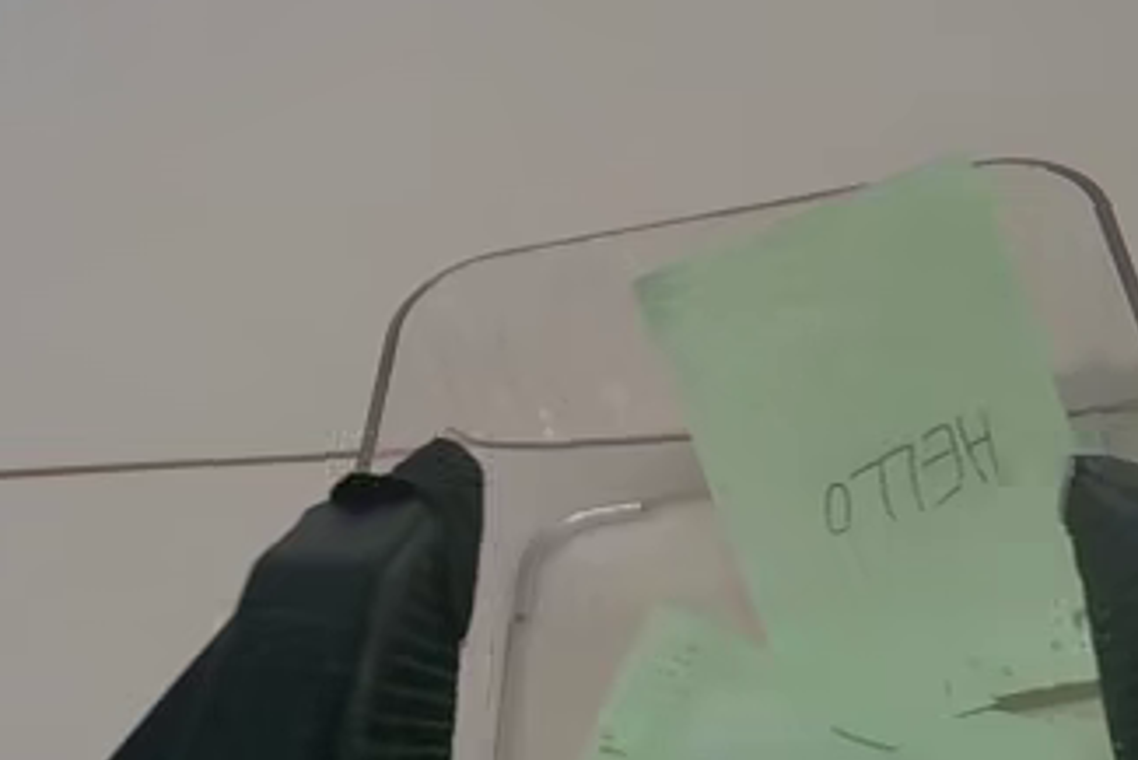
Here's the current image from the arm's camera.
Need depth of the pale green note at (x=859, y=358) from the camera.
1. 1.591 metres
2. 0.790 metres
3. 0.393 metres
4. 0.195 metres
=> 4. 0.195 metres
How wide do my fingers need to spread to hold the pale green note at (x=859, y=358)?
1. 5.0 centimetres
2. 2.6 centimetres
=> 1. 5.0 centimetres
